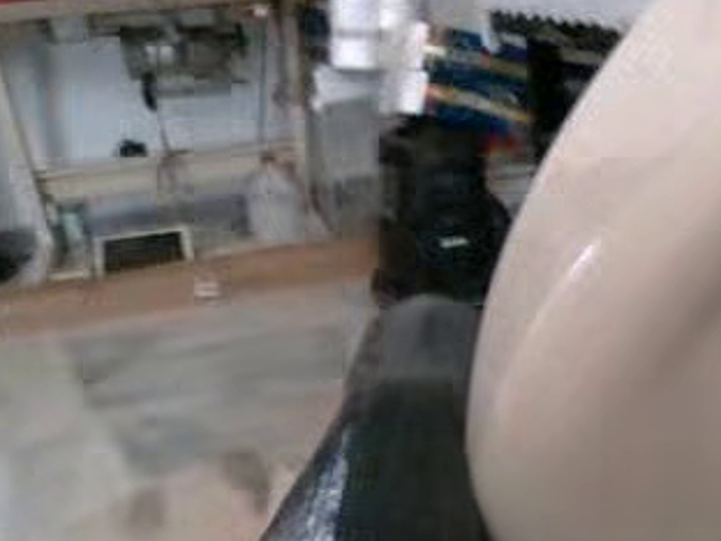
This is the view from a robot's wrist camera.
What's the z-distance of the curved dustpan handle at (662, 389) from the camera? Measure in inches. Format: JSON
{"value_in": 2.2}

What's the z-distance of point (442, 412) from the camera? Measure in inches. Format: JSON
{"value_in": 2.7}

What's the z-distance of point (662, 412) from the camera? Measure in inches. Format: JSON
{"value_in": 2.2}

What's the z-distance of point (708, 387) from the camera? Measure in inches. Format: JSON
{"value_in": 2.2}

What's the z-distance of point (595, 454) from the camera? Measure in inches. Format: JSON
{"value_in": 2.2}

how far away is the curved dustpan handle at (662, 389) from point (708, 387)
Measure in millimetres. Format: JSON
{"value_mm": 3}

